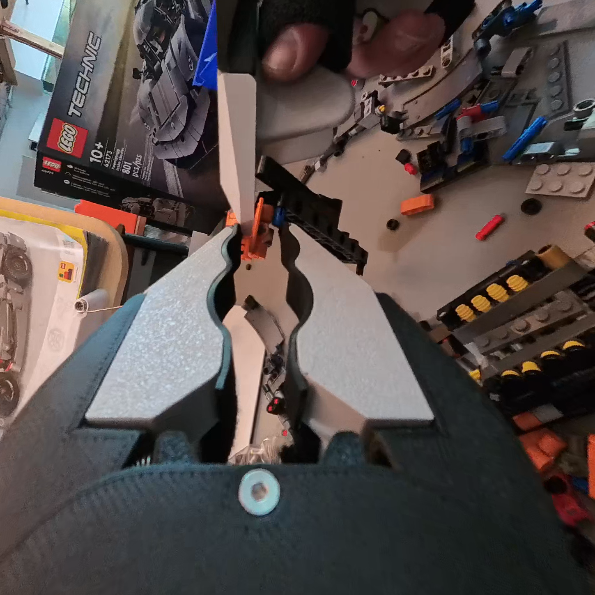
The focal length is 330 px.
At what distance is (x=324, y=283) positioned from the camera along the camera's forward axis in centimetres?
9.9

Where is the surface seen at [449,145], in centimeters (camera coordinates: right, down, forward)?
(9.4, -9.8, 21.2)

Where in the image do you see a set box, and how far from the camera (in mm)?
(124, 81), 399 mm

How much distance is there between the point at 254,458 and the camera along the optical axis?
293 mm

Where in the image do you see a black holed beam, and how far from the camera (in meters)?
[312,214], 0.158 meters

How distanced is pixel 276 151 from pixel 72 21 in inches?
16.93

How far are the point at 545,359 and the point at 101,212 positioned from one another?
182.4 cm

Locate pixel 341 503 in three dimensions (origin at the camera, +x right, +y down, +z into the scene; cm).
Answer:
(0.6, 2.9, 5.3)

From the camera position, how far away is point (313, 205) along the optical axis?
160 millimetres

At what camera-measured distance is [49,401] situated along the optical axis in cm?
6.3

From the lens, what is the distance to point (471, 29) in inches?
8.47

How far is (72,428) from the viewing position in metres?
0.060

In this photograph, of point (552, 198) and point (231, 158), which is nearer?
point (231, 158)

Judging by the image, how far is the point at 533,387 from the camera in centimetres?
14.1

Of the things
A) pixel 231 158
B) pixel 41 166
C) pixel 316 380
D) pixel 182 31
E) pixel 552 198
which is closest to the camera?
pixel 316 380

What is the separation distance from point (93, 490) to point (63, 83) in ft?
1.663

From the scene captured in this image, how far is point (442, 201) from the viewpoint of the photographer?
0.708ft

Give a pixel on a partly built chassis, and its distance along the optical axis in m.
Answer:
(543, 329), 0.146 m

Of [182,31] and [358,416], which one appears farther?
[182,31]

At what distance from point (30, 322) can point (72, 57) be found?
1.134 feet

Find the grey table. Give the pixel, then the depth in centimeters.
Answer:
(423,252), 22.1 centimeters
